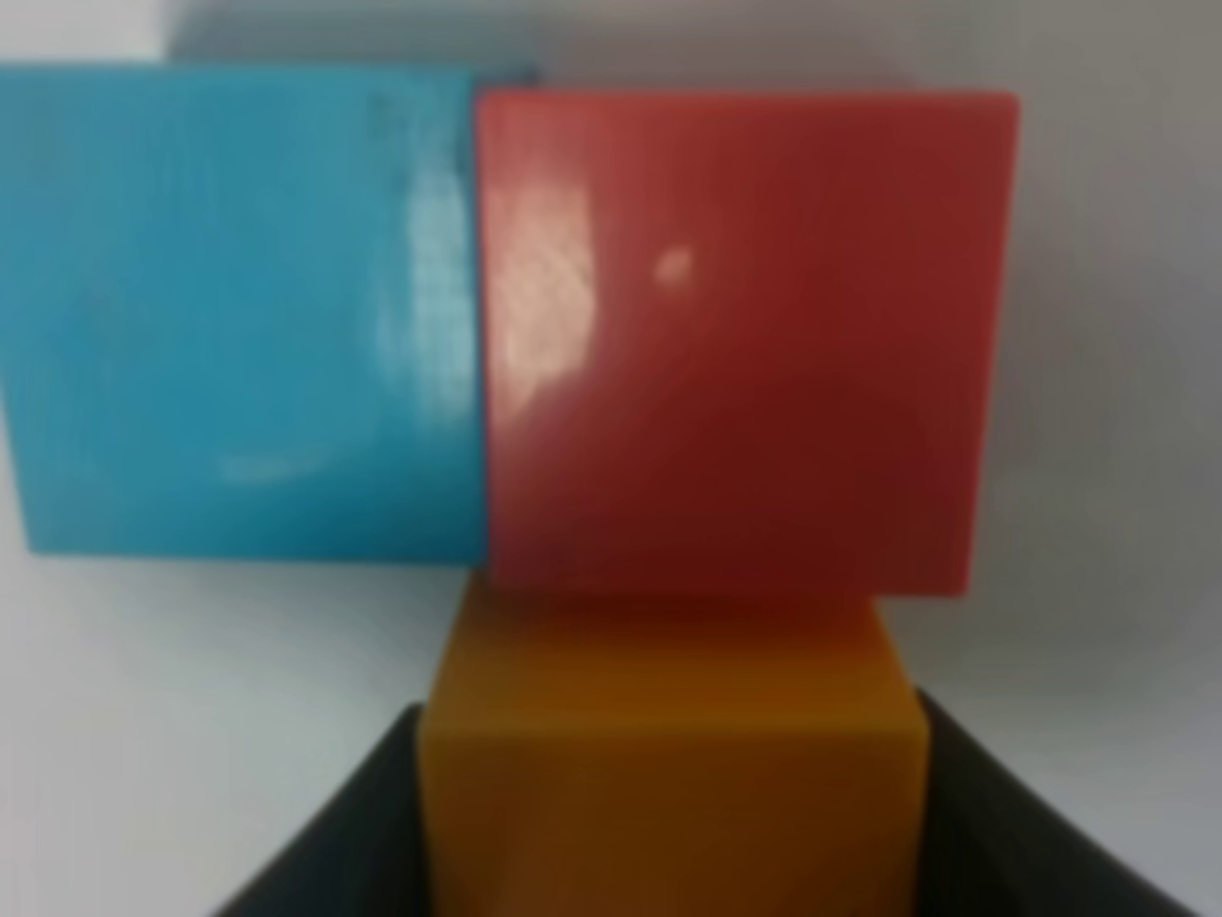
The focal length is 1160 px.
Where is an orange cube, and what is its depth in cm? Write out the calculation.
Location: (674, 767)
Opposite edges: (419, 748), (927, 748)
Size in pixels = 927 - 419 = 508 px
Real size ≈ 4.8 cm
Distance from the camera = focal length × real size / size in pixels = 1160 × 4.8 / 508 = 11.0 cm
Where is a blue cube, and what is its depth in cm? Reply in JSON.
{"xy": [228, 308], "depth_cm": 10.7}
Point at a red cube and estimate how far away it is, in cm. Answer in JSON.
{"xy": [737, 342], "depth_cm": 10.3}
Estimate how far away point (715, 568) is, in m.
0.108
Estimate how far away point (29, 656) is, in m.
0.163
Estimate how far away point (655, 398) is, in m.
0.104
